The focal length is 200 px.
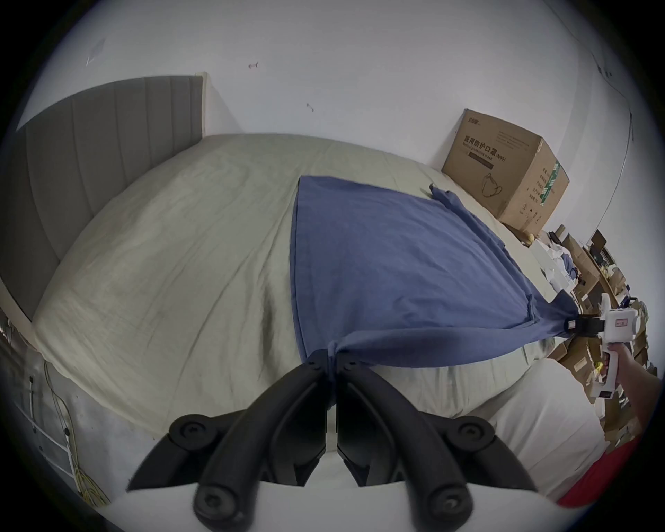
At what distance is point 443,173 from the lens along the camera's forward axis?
1.07 meters

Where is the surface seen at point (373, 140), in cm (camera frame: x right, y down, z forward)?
(23.7, -73.6, 98.1)

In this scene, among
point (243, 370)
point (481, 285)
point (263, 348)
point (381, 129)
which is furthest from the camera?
point (381, 129)

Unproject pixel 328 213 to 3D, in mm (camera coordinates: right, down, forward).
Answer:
(-8, -100, 361)

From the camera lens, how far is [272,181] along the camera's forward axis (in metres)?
0.43

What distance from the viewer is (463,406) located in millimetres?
167

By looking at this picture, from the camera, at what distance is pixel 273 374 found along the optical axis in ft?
0.54

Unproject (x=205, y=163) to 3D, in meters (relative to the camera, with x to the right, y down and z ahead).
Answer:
(-0.396, -0.322, 0.476)

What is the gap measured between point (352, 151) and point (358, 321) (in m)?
0.83

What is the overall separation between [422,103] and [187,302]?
1.35 meters

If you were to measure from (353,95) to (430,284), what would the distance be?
1.06 metres

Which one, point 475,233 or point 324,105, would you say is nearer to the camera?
point 475,233

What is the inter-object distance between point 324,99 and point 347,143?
283 mm

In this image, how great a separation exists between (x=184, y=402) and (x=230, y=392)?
5.1 centimetres

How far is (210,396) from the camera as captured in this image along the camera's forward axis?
0.434ft

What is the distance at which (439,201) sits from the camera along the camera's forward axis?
54.6 cm

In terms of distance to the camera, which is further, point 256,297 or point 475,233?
point 475,233

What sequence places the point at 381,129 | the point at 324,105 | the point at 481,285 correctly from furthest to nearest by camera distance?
the point at 381,129 → the point at 324,105 → the point at 481,285

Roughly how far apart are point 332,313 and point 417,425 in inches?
7.03

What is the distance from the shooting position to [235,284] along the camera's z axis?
22.3 centimetres

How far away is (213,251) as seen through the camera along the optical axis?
250mm

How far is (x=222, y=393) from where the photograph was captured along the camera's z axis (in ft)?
0.45

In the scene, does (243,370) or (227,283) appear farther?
(227,283)
